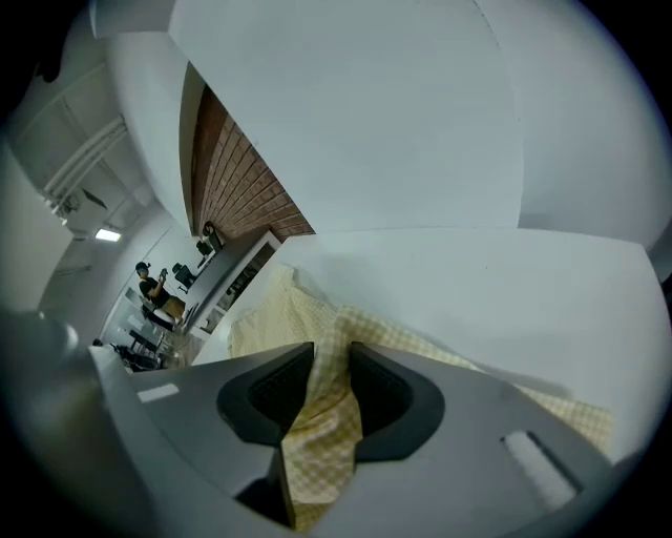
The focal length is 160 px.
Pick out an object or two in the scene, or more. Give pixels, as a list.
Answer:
- person (156, 286)

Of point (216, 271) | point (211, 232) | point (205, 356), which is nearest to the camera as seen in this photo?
point (205, 356)

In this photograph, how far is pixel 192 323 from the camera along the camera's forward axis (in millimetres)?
647

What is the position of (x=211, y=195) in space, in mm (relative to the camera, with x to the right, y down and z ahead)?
(-1031, -584, 1084)

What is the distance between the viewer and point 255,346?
24.3 cm

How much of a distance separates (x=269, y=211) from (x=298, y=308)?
75.4 centimetres

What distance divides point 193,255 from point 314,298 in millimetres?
4852

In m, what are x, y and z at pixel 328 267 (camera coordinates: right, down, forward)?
(-0.011, 0.004, 0.297)

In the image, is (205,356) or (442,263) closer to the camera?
(442,263)

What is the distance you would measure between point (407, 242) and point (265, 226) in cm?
93.7

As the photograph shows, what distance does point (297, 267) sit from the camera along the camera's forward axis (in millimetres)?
356

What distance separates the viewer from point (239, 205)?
3.119ft

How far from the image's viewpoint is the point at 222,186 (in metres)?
0.87

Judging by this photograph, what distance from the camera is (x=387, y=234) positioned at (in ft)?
0.89

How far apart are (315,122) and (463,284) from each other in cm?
28.5

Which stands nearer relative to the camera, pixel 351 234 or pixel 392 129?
pixel 392 129

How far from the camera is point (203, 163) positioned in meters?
0.75

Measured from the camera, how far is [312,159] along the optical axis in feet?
0.78
